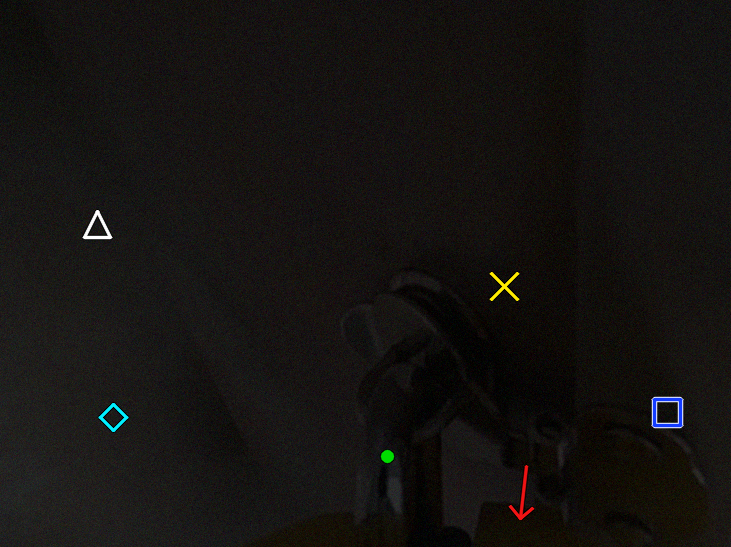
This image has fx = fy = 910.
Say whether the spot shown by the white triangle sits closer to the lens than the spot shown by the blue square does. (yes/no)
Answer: no
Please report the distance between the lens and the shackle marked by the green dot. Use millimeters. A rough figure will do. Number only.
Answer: 77
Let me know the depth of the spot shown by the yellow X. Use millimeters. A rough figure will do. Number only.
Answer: 76
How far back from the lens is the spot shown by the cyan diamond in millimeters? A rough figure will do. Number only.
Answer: 163
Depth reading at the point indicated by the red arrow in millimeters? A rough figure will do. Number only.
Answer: 89
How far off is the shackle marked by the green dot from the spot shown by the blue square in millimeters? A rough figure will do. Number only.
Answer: 24
